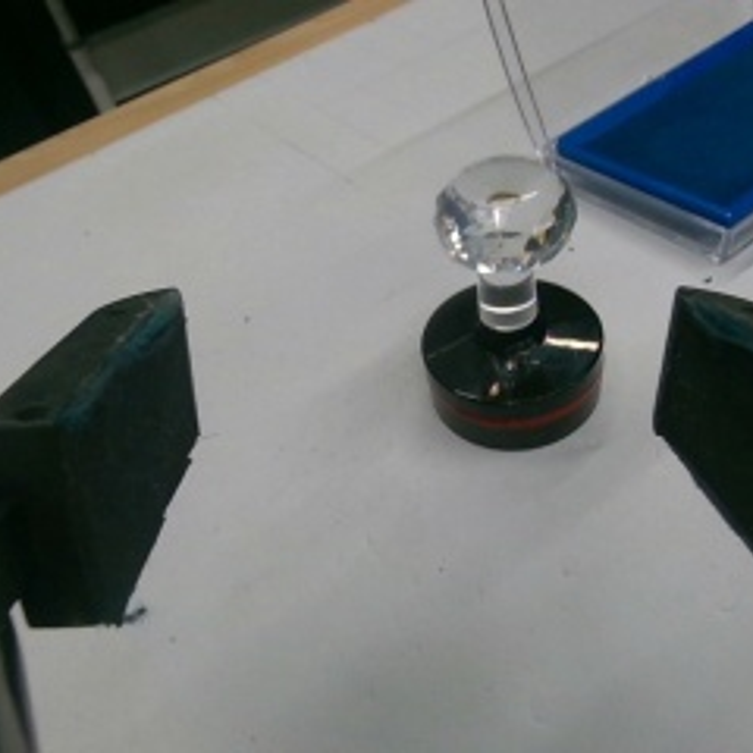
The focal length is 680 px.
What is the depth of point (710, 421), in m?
0.099
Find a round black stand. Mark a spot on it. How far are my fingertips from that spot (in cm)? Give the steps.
Where the fingertips would meet: at (423, 347), depth ≈ 10.8 cm
Round black stand: at (516, 381), depth ≈ 18.7 cm
Ahead = object depth − fingertip depth = 18.7 − 10.8 = 7.9 cm
Right of the fingertips ≈ 2.9 cm
Down from the fingertips ≈ 0.6 cm
Total distance = √(ahead² + right² + down²) = √(7.9² + 2.9² + 0.6²) = 8.4 cm
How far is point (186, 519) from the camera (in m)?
0.203
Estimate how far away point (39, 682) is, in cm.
17.6
